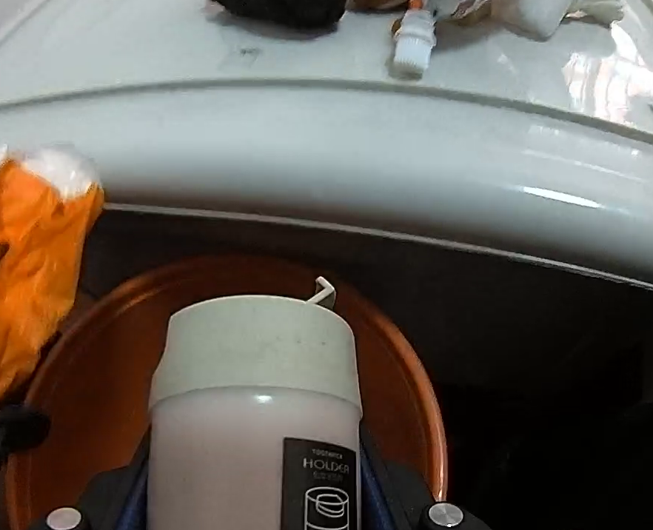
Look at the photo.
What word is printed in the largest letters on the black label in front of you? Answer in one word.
Holder

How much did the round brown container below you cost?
I can't tell what the brown container cost from this photo.

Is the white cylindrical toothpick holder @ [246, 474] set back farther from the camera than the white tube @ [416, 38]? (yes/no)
No.

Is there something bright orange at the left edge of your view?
Yes, there is a crinkled bright orange item at the left edge.

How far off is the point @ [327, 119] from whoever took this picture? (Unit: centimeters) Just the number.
18.9

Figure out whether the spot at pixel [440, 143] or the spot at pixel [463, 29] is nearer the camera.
spot at pixel [440, 143]

